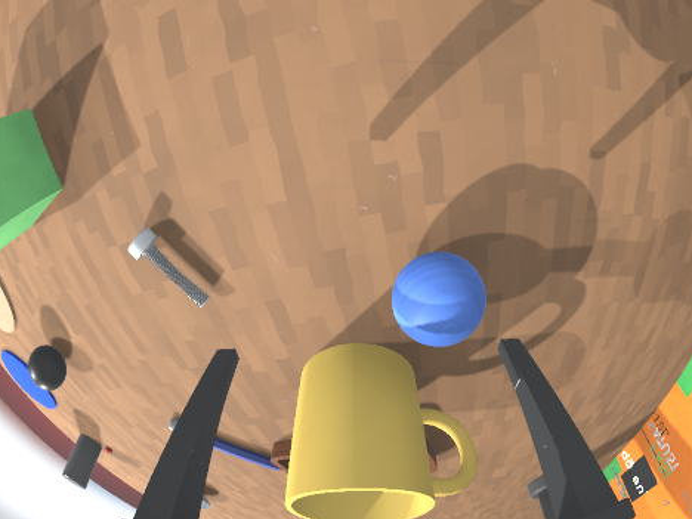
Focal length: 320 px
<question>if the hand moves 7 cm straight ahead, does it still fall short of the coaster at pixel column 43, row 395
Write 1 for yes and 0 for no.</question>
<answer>0</answer>
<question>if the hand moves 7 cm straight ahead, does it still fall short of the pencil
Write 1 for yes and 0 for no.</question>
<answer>0</answer>
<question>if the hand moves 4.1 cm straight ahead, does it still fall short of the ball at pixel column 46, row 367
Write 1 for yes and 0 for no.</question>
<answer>0</answer>
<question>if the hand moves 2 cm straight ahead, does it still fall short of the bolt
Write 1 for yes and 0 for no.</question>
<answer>1</answer>
